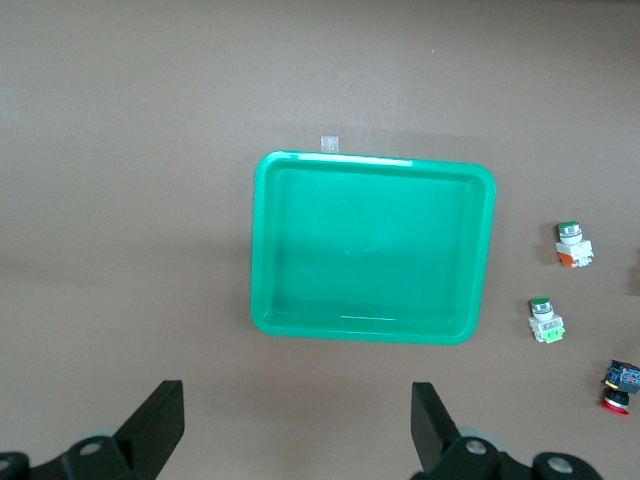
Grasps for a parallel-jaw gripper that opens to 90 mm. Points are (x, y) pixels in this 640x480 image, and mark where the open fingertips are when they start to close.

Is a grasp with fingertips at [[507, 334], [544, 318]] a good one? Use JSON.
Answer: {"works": false, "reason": "finger_hits_object"}

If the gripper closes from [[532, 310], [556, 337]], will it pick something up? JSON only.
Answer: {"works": false, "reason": "finger_hits_object"}

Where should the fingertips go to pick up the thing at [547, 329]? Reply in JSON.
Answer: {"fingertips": [[524, 325], [562, 311]]}

